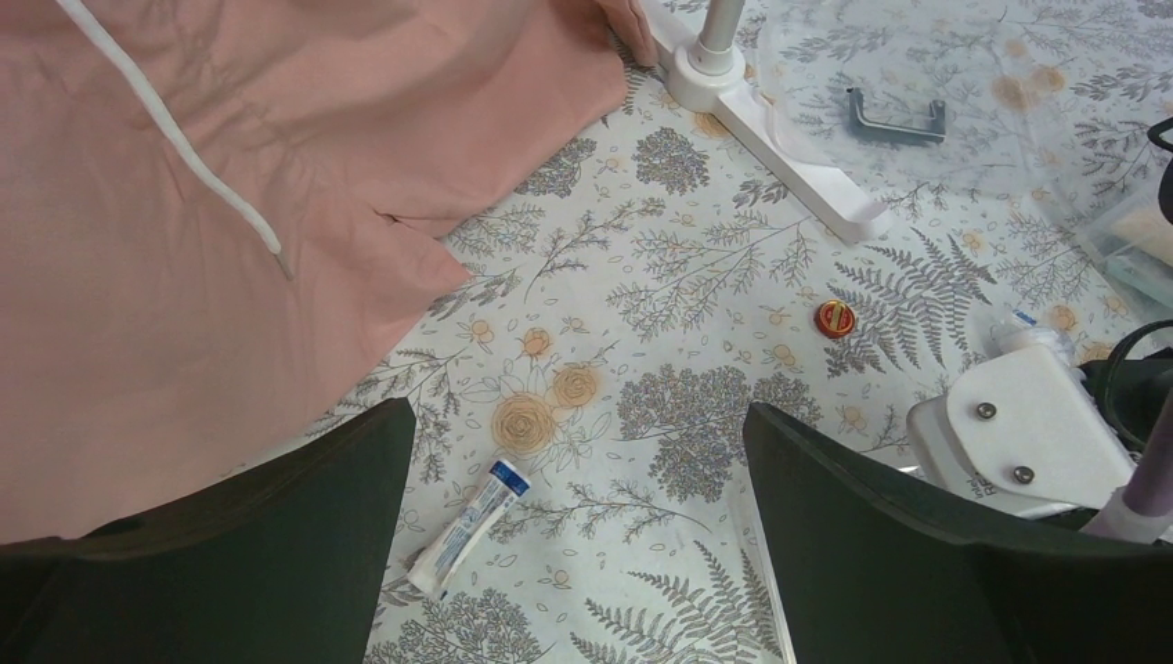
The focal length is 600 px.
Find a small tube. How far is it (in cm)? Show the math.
Position in the image: (437, 563)
Edge pixels: (420, 590), (515, 468)
Size in the image = sqrt((515 - 420)**2 + (590 - 468)**2) = 155 px
Actual size ~ 8.3 cm
Distance from the camera = focal length * actual size / size in the image = 600 * 8.3 / 155 = 32.1 cm
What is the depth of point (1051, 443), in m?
0.165
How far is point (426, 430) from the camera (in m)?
0.368
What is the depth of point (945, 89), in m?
0.499
